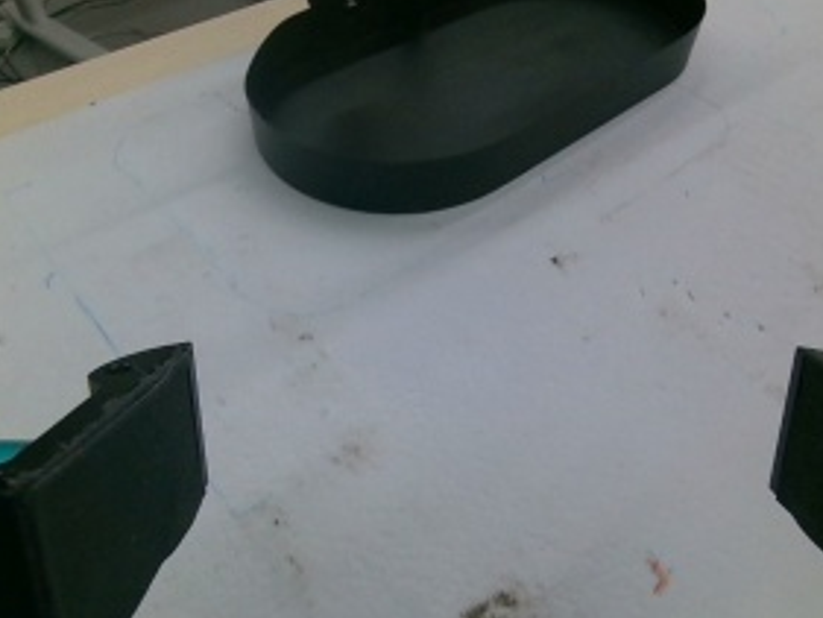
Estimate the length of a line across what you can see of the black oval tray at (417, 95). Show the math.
Physical span ≈ 20.8 cm
Edge pixels: (250, 101), (637, 101)
Span in the image = 637 - 250 = 387 px
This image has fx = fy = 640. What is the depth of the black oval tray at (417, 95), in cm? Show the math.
Distance from the camera = focal length · physical span / span in the image = 640 · 20.8 / 387 = 34.4 cm
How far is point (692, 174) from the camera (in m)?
0.33
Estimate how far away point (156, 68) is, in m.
0.40
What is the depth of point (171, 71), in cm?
40.2
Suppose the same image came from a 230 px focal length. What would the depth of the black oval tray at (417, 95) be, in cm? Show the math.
Distance from the camera = focal length · physical span / span in the image = 230 · 20.8 / 387 = 12.4 cm
